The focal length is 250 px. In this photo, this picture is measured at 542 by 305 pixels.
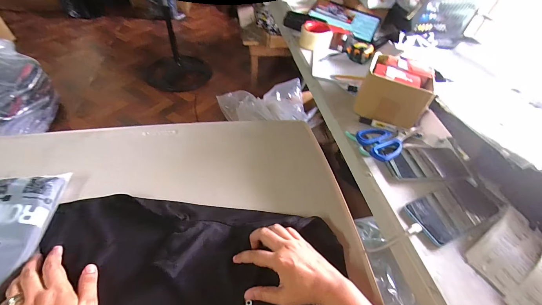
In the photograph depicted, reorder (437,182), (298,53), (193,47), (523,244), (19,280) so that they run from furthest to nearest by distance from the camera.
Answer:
(193,47) → (298,53) → (437,182) → (523,244) → (19,280)

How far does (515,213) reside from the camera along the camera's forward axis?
16.35 inches

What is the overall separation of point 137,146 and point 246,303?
0.404 m

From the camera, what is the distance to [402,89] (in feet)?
1.652

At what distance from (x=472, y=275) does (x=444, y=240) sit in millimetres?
52

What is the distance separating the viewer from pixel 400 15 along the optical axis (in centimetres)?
92.3

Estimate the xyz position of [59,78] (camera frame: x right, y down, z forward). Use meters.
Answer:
(-1.527, -0.531, 1.793)

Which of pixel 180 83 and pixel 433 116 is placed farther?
pixel 180 83

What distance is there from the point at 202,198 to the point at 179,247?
0.335 ft

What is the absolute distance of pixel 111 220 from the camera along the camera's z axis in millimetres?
422

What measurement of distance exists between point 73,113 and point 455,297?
1.935 metres

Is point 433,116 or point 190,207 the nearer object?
point 190,207

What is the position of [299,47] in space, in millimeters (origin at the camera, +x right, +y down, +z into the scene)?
(94, -343, 809)

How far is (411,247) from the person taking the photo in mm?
370

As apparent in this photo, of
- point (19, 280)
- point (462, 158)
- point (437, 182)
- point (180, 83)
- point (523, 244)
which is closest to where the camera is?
point (19, 280)

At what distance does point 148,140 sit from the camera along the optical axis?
572mm

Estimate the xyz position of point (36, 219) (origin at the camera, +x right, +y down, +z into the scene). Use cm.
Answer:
(-37.4, 10.7, 39.5)

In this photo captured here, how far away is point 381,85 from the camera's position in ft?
1.716

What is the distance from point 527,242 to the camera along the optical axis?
0.374m

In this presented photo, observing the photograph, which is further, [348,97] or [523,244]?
[348,97]

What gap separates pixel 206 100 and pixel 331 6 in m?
1.047

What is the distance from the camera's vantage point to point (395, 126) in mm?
532

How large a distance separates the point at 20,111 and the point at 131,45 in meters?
1.320
